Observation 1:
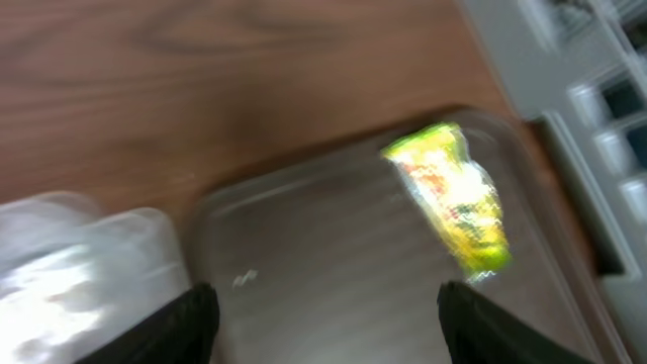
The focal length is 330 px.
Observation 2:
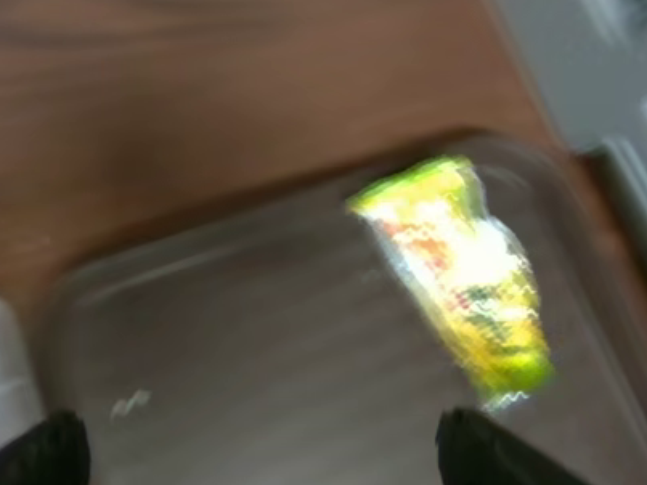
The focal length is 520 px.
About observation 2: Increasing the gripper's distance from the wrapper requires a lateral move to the left.
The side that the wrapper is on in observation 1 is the right.
